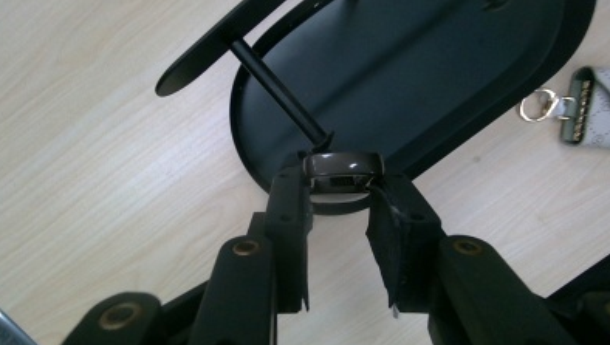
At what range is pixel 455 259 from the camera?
67 mm

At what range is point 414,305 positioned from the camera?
3.18 inches

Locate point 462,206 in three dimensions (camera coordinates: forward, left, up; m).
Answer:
(0.292, -0.137, -0.030)

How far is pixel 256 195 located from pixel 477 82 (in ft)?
0.67

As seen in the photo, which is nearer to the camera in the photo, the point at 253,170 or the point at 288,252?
the point at 288,252

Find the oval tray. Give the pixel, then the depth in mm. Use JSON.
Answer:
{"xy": [474, 87], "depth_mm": 274}

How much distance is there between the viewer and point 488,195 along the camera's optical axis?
0.29 meters

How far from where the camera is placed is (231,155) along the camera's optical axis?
0.28m

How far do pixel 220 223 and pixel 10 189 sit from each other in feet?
0.57

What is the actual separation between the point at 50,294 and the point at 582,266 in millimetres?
477

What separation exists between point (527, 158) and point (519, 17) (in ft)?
0.38

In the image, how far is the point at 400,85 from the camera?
27.2 cm

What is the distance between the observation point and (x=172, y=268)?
0.949ft

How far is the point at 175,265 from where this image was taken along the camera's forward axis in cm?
28.9

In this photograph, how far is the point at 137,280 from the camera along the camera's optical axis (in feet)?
0.95

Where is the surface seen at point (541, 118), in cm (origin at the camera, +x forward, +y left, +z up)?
(28.0, -19.9, 4.6)

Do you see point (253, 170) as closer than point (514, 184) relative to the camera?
Yes

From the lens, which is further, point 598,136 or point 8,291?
point 8,291
